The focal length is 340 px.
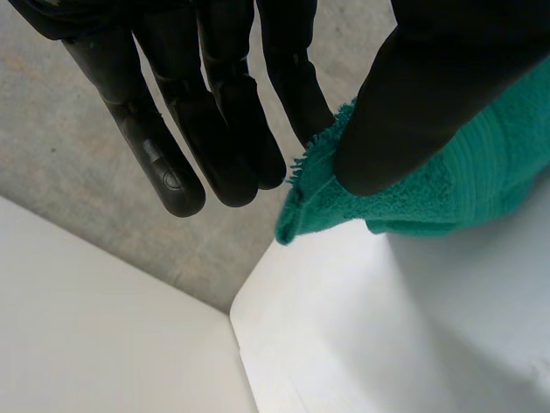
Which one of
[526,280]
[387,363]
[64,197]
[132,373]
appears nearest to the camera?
[526,280]

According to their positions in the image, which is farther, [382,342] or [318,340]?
[318,340]

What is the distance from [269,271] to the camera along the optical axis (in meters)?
0.715

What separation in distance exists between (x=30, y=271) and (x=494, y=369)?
58.3 centimetres

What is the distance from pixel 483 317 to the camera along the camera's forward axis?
0.997 ft

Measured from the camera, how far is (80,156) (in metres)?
0.650

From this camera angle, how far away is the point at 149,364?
45.3 centimetres

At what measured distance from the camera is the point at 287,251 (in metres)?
0.700

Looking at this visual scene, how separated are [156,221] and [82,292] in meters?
0.222

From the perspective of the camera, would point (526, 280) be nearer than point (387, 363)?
Yes

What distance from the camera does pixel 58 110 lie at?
2.050 ft

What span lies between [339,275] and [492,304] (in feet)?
0.743

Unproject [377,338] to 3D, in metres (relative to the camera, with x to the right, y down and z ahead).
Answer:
(0.116, 0.150, 0.387)

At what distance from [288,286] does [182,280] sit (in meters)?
0.266

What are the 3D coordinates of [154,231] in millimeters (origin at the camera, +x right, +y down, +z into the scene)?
(-252, 52, 716)

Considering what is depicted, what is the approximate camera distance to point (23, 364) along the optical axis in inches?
13.32

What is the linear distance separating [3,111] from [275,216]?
1.804ft

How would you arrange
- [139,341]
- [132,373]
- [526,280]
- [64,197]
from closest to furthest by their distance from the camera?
[526,280] < [132,373] < [139,341] < [64,197]

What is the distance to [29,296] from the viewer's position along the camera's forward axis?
44.2cm

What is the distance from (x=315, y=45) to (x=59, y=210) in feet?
2.039

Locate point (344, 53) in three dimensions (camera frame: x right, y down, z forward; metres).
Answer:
(0.155, -0.339, 0.763)

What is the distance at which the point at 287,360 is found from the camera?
1.636 feet

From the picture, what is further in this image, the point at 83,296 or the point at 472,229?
the point at 83,296
